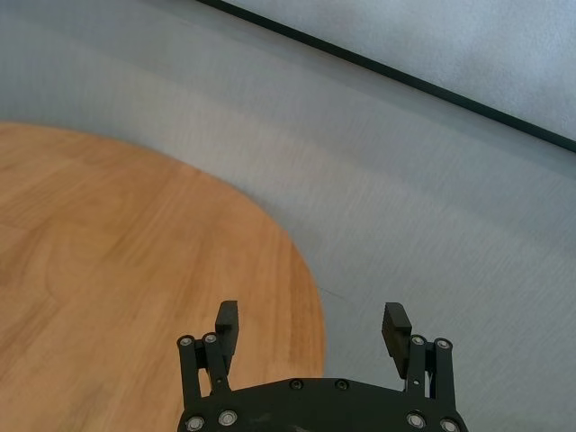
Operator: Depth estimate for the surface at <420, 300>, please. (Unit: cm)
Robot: 58.7 centimeters.
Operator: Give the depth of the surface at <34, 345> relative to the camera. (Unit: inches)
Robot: 10.1 inches.
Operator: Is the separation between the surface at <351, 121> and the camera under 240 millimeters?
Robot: No.
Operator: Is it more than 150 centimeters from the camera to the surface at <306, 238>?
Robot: No.
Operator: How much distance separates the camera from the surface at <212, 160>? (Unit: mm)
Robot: 587 millimeters.
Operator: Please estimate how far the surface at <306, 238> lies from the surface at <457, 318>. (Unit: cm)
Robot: 28.2 centimeters.
